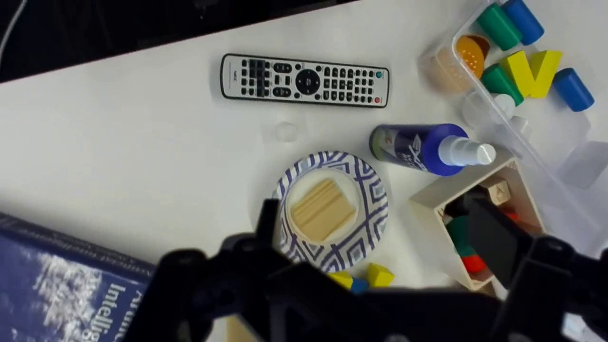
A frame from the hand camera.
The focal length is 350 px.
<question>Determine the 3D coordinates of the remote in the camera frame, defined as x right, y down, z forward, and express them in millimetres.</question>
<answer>(-51, -109, 410)</answer>
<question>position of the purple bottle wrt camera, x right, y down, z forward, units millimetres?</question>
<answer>(122, -22, 335)</answer>
